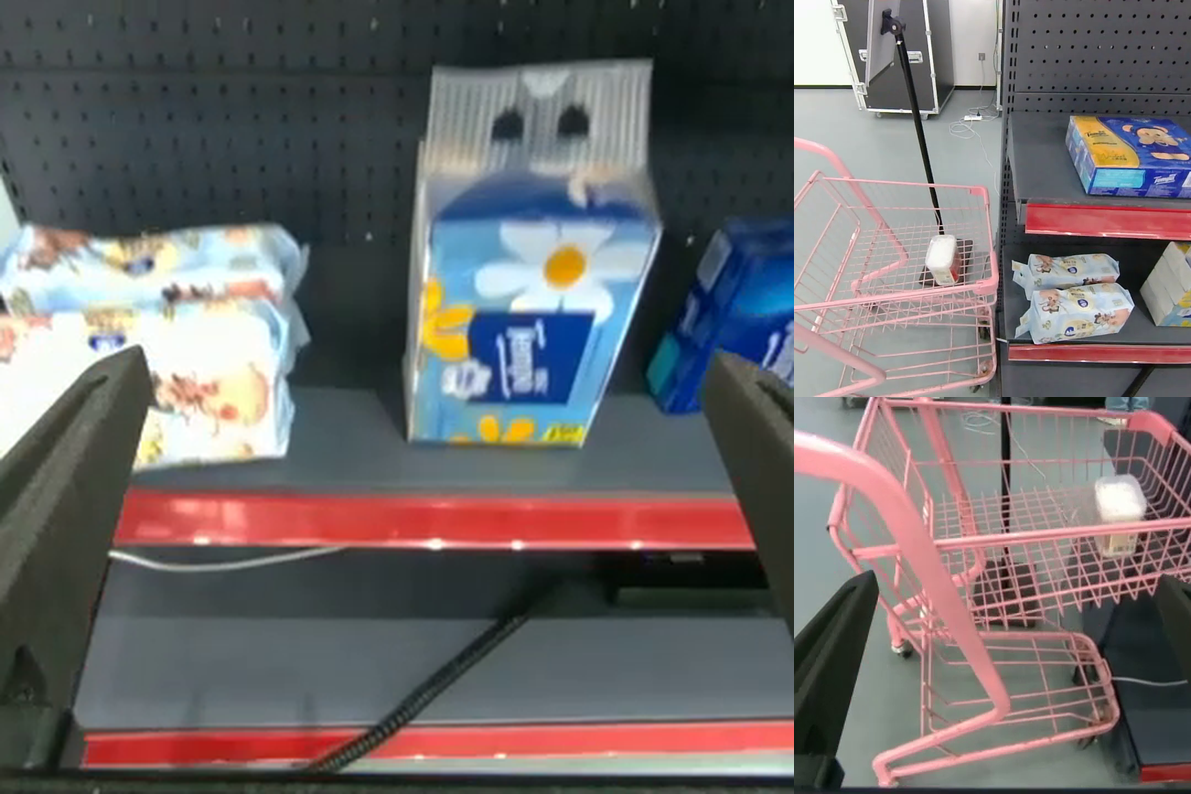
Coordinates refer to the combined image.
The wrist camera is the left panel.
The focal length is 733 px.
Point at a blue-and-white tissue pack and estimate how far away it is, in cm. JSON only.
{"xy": [535, 263], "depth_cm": 42.6}
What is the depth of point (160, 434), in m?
0.495
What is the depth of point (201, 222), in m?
0.697
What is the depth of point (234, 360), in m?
0.472
